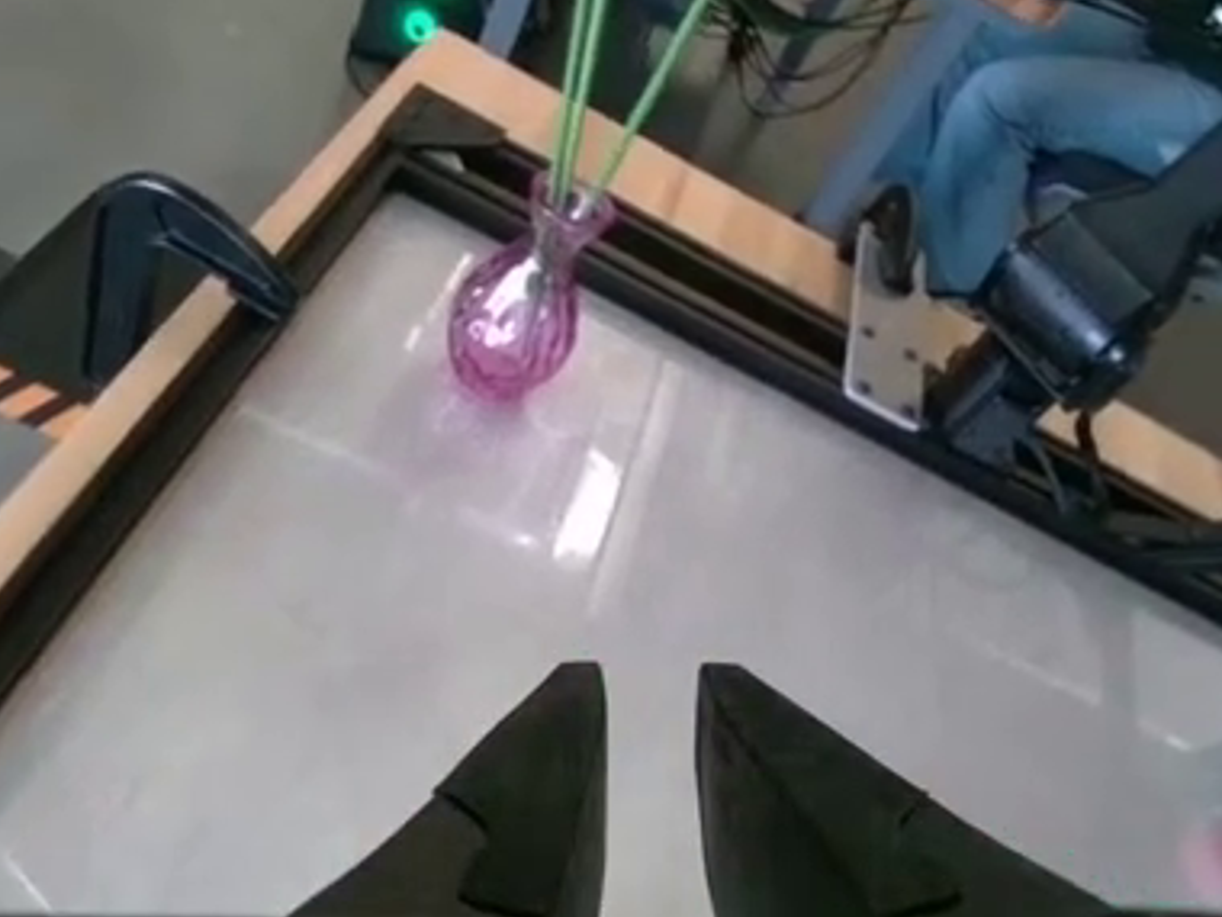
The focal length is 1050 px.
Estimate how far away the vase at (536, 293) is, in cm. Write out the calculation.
Physical span ≈ 4.9 cm
Edge pixels: (473, 270), (576, 308)
Span in the image = √((576 − 473)² + (308 − 270)²) = 110 px
Distance = focal length × physical span ÷ span in the image = 1050 × 4.9 ÷ 110 = 46.8 cm
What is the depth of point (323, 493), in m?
0.44
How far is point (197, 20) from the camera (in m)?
2.01
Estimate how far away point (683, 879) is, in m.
0.41
